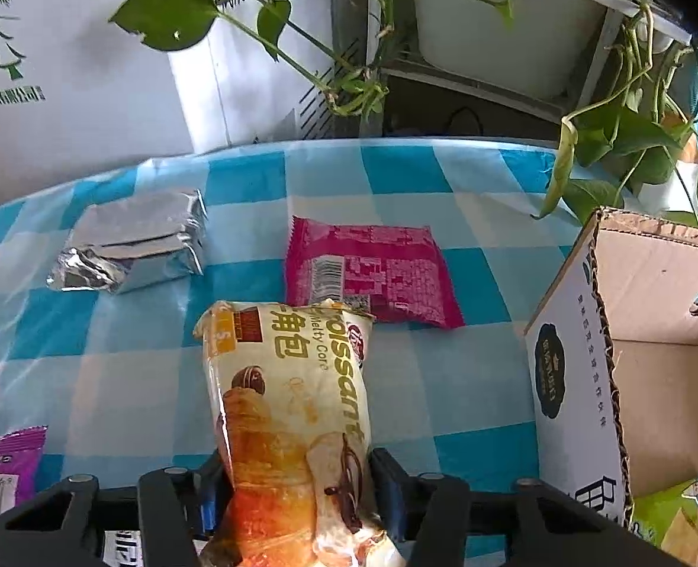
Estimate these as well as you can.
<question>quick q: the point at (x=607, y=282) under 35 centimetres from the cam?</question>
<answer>Yes.</answer>
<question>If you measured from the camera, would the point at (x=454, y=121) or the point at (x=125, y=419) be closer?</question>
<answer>The point at (x=125, y=419).</answer>
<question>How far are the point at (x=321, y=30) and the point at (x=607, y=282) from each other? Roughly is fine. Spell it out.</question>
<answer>Forty-two centimetres.</answer>
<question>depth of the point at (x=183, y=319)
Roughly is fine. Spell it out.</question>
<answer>Twenty-one centimetres.</answer>
